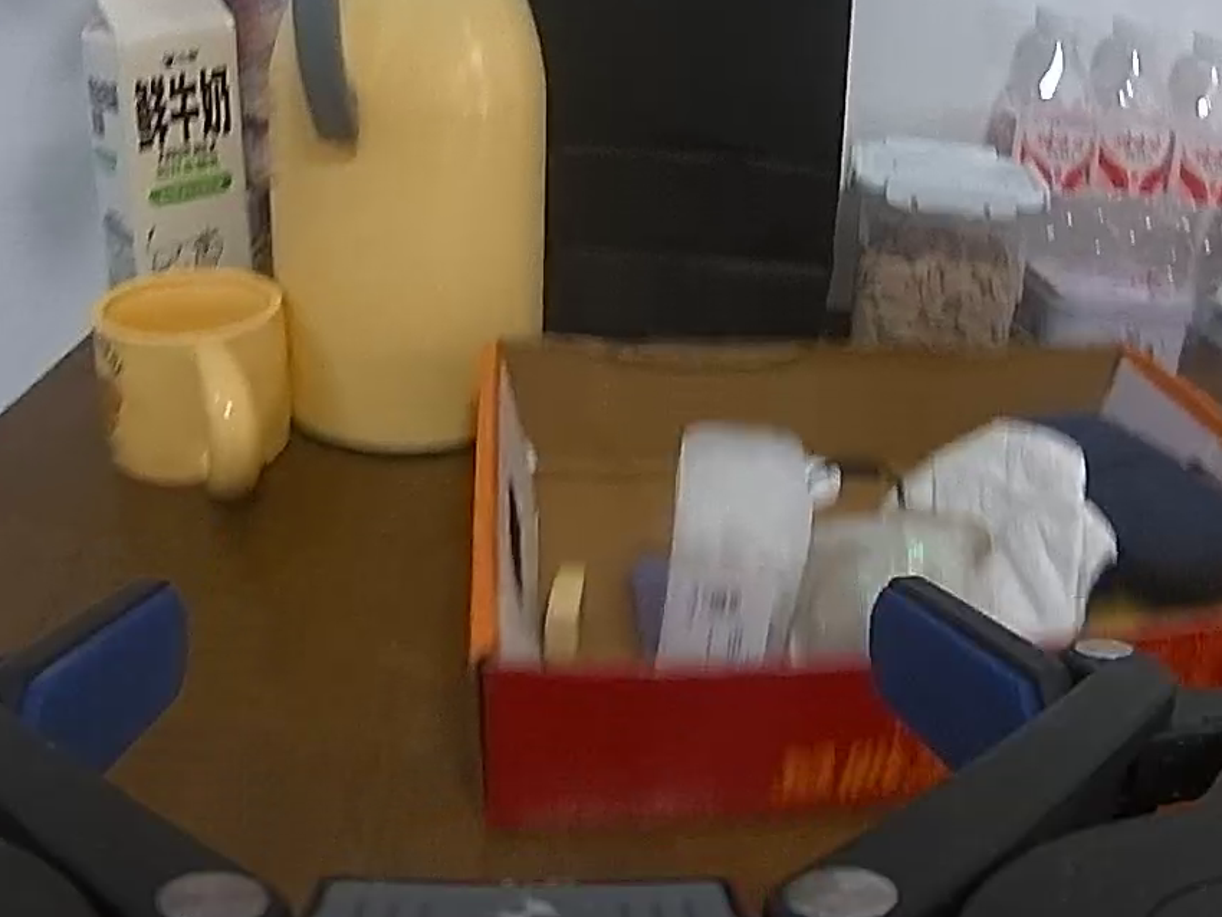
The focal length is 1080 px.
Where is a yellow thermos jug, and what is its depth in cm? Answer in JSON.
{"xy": [406, 52], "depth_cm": 46.5}
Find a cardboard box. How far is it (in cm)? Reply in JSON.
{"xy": [590, 740], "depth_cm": 28.2}
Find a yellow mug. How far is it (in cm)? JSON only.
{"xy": [190, 351], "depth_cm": 46.1}
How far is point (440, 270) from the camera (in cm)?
50.2
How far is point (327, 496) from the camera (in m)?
0.488
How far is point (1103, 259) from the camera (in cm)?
65.6
